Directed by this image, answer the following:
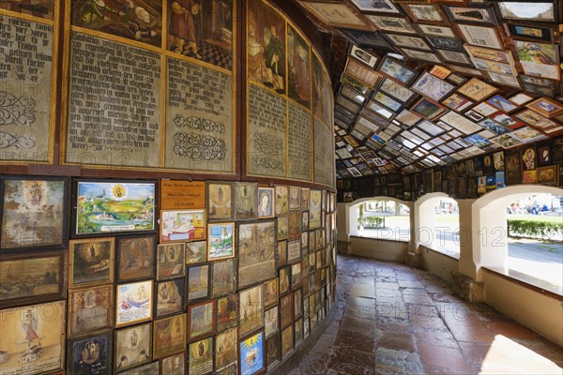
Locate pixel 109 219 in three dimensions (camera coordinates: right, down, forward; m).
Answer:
(-1.43, 0.27, 2.32)

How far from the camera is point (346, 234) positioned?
1238 cm

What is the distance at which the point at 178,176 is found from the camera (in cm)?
265

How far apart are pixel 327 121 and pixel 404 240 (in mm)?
7507

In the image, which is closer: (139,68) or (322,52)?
(139,68)

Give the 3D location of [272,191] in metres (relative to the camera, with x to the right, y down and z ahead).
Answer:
(-0.11, 0.05, 3.52)

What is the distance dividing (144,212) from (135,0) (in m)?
1.86

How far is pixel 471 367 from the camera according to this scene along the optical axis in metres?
3.94

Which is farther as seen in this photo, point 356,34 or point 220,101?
point 356,34

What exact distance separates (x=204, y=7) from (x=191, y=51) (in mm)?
531

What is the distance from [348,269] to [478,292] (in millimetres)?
3861

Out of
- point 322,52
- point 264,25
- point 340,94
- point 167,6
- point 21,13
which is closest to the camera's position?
point 21,13

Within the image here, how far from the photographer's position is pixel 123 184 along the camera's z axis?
238 cm

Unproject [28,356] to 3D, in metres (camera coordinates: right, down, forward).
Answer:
(-1.80, 1.21, 2.00)

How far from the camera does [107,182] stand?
2.31 metres

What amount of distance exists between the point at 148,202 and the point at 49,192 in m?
0.69

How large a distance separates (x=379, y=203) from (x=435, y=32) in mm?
23658

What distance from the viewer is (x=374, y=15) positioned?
10.1 ft

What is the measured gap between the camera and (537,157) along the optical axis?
15.7ft

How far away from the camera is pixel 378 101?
235 inches

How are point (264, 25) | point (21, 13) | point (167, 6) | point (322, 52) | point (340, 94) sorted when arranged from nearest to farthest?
point (21, 13) → point (167, 6) → point (264, 25) → point (322, 52) → point (340, 94)

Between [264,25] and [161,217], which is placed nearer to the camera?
[161,217]

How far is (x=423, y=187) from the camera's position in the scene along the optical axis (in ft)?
30.6
